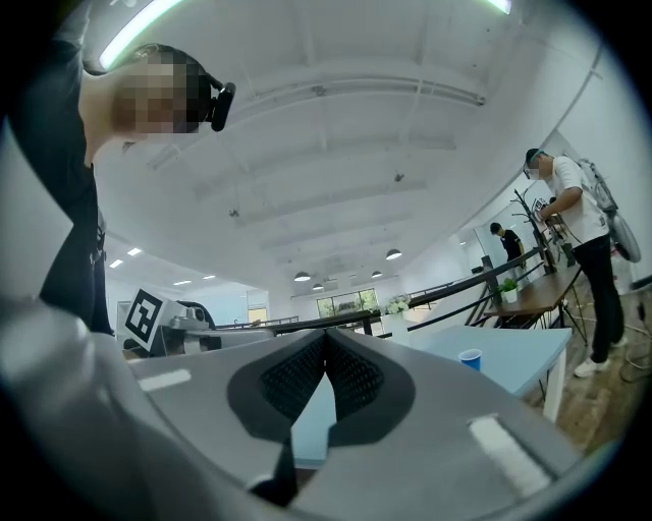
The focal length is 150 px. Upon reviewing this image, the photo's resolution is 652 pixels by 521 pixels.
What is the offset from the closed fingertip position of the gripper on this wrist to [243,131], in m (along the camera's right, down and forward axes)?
(-1.215, -1.866, 1.599)

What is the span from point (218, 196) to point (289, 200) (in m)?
1.553

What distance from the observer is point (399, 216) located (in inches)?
187.24

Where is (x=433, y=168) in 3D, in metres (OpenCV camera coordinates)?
(2.517, -2.120, 2.982)

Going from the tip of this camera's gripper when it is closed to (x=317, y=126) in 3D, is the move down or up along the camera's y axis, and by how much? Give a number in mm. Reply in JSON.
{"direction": "up", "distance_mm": 2023}

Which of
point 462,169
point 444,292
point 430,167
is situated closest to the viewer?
point 444,292

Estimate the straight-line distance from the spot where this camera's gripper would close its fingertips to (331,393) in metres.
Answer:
0.644

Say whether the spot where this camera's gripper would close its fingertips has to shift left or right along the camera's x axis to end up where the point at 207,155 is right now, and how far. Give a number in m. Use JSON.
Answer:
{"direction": "left", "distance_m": 1.904}

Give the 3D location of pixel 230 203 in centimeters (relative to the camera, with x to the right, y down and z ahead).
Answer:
(-212.0, -116.8, 293.0)

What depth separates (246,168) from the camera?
7.515ft

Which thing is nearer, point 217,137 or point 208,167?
point 217,137

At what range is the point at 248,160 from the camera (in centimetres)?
218.3

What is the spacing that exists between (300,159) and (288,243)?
293.8 cm

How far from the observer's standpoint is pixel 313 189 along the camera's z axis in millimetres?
3228

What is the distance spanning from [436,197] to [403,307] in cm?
406.5

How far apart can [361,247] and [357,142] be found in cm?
413.3

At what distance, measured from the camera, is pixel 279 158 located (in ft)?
7.623

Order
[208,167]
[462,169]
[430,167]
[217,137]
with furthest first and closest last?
1. [430,167]
2. [462,169]
3. [208,167]
4. [217,137]

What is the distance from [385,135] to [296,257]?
15.881ft

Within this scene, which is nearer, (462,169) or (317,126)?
(317,126)

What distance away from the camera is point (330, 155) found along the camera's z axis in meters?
2.444

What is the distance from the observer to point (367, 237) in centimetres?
554.5

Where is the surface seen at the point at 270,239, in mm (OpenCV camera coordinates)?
(-1842, -543, 4720)

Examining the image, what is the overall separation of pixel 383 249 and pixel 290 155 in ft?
17.141

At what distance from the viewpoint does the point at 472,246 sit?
3945 mm

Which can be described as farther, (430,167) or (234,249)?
(234,249)

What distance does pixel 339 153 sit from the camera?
243.2 centimetres
